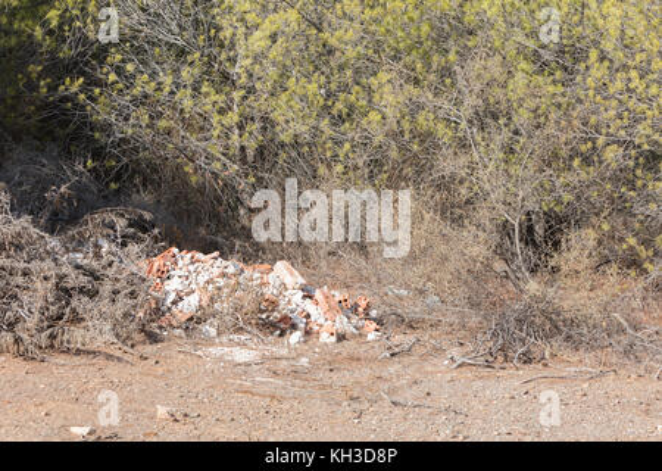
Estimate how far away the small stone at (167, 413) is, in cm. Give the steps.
Edge pixels: (156, 416), (179, 420)
True size ≈ 13.7 cm
Size in the image = √((179 − 156)² + (420 − 416)²) = 23 px
Focal length ≈ 1800 px
Distance = focal length × true size / size in the image = 1800 × 13.7 / 23 = 1072.2 cm
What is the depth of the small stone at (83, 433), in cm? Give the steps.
Edge pixels: (69, 431), (93, 431)
True size ≈ 13.3 cm
Size in the image = 93 − 69 = 24 px
Distance = focal length × true size / size in the image = 1800 × 13.3 / 24 = 997.5 cm
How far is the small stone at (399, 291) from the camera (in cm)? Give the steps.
Edge pixels: (387, 288), (411, 293)
True size ≈ 22.1 cm
Size in the image = √((411 − 387)² + (293 − 288)²) = 25 px
Distance = focal length × true size / size in the image = 1800 × 22.1 / 25 = 1591.2 cm
